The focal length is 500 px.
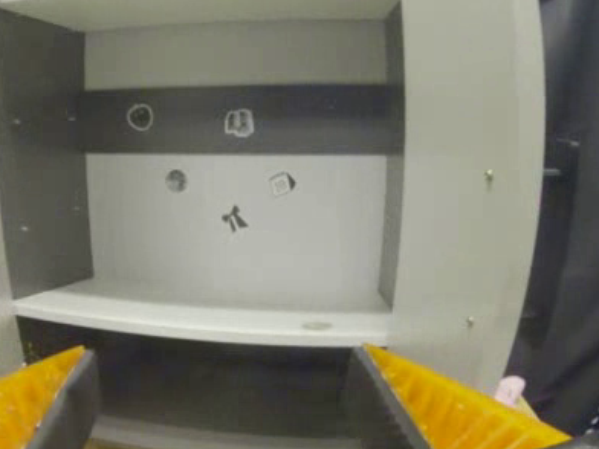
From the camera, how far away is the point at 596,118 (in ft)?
3.15

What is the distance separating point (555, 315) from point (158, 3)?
1125 millimetres

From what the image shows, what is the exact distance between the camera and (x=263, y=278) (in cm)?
84.2

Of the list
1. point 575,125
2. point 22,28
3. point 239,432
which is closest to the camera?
point 22,28

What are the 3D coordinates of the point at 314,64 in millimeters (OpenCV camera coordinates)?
(28, -276, 719)

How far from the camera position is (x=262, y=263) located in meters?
0.84

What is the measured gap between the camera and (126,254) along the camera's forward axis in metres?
0.81

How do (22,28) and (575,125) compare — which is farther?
(575,125)

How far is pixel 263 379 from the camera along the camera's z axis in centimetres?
81.6

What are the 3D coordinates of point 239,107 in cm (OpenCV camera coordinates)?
(-9.5, -21.4, 77.0)

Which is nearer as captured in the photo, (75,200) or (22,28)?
(22,28)

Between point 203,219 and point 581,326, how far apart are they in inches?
38.23

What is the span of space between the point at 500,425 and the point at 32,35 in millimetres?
678

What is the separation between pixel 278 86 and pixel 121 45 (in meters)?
0.27

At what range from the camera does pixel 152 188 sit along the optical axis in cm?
79.6

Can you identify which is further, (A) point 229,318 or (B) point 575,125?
(B) point 575,125

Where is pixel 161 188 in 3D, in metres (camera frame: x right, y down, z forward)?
(-0.231, -0.066, 0.797)

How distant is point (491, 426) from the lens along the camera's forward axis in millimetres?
104

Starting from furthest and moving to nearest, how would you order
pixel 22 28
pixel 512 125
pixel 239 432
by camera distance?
pixel 239 432
pixel 22 28
pixel 512 125

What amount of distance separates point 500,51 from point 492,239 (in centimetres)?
11.3

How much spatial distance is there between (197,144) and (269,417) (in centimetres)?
51.6

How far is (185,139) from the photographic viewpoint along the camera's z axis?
78.1 centimetres

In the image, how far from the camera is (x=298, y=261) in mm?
835
